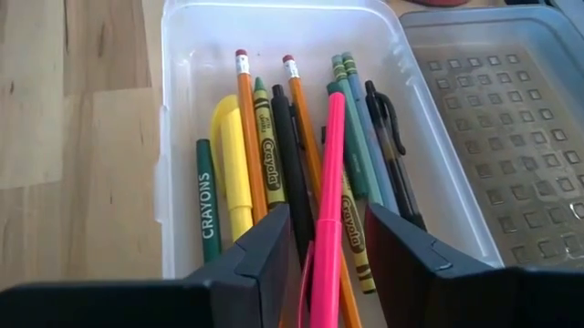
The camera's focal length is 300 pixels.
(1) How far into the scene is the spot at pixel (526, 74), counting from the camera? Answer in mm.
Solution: The depth is 234 millimeters.
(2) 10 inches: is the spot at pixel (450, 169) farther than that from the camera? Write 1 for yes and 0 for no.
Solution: 0
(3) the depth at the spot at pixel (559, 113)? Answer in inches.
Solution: Its depth is about 8.7 inches.
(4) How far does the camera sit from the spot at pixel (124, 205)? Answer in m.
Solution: The depth is 0.144 meters.
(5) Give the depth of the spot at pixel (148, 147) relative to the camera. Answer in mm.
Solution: It's roughly 159 millimeters from the lens.
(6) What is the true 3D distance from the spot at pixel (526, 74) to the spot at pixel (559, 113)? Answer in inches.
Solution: Straight line: 1.5 inches.
